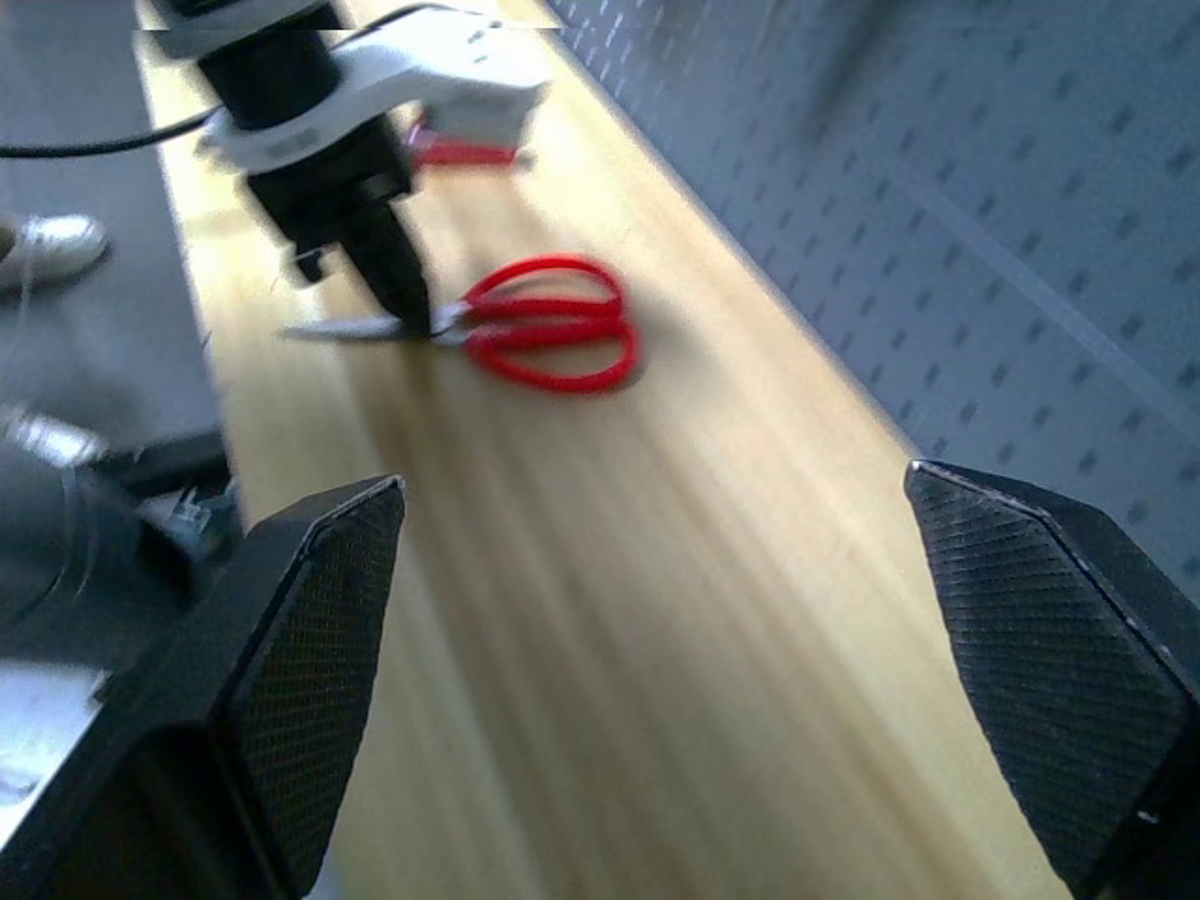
* **the scissors width (real) (centimetres):** 9.7
* **sensor-to-scissors distance (centimetres):** 36.2
